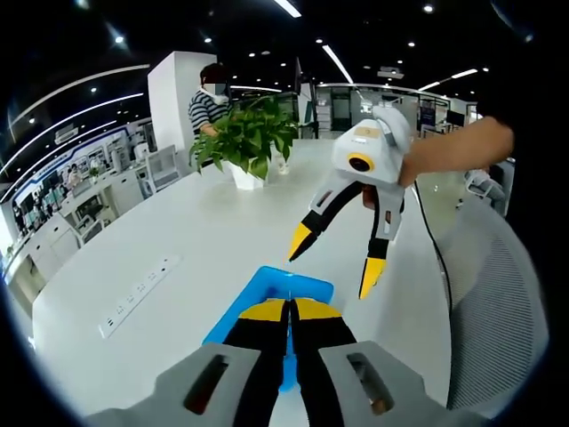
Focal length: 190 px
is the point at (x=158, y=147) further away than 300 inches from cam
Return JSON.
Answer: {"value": false}
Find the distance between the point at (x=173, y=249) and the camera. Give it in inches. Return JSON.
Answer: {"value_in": 16.7}
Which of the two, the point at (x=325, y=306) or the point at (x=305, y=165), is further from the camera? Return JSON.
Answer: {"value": "point at (x=305, y=165)"}
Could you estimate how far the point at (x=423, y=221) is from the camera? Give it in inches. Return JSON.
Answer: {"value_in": 17.1}
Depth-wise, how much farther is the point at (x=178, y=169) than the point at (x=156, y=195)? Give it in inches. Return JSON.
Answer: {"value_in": 54.4}
